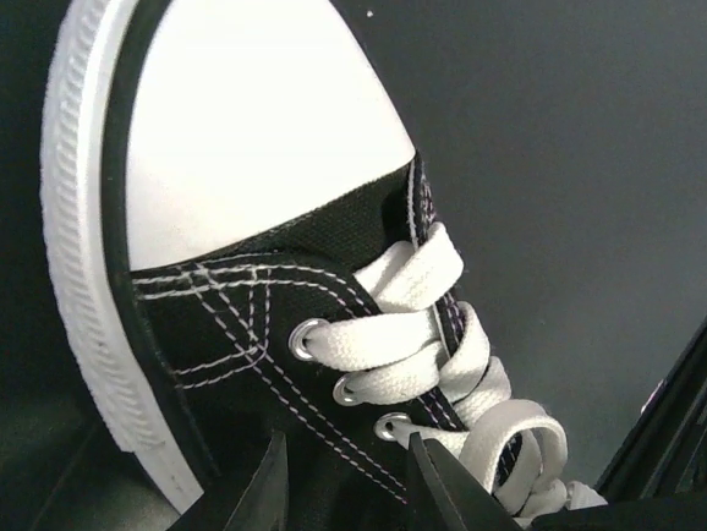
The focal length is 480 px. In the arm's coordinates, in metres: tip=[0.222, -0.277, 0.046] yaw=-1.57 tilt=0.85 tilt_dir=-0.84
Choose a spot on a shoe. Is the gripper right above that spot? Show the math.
Shoe: pixel (257, 263)
Going straight down, the gripper lands at: (314, 453)
Offset right in the picture ≈ -0.021 m
Offset up in the picture ≈ 0.038 m
Picture right, in the arm's axes = (cos(yaw), sin(yaw)) = (cos(-1.57), sin(-1.57)) = (0.001, -1.000)
Picture up, in the arm's axes = (-sin(yaw), cos(yaw)) = (1.000, 0.001)
Move = offset right × picture right + offset up × picture up = -0.021 × (0.001, -1.000) + 0.038 × (1.000, 0.001) = (0.038, 0.021) m
Target = tip + move = (0.222, -0.277) + (0.038, 0.021) = (0.260, -0.256) m
Distance to move = √(0.038² + 0.021²) = 0.043 m
Lined up (within 0.02 m)? 0.043 ≥ 0.02, so no
